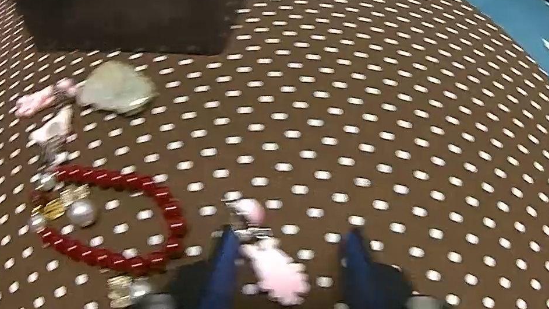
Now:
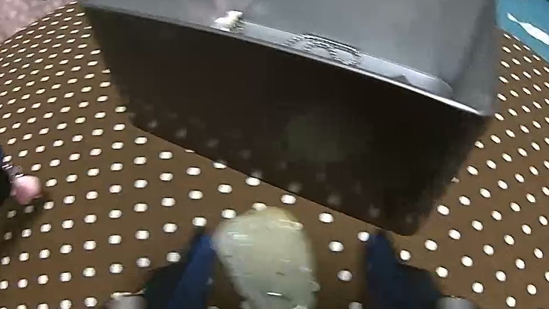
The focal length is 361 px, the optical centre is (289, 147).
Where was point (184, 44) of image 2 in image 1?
out of view
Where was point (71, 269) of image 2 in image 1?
[2, 142]
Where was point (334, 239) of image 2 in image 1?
[165, 69]
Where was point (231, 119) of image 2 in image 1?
[89, 10]
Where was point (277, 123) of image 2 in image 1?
out of view
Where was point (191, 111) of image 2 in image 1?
[67, 16]
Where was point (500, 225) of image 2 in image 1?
[294, 39]
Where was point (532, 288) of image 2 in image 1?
[328, 71]
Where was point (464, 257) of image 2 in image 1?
[262, 60]
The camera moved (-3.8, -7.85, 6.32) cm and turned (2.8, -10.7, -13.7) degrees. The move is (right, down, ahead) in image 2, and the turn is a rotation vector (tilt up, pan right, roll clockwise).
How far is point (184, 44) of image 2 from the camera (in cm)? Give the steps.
In image 1: out of view, so can't triangulate
Depth ≈ 10.4 cm
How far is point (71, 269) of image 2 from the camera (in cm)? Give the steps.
In image 1: (2, 142)
Lens distortion: too large to triangulate
Depth ≈ 11.9 cm
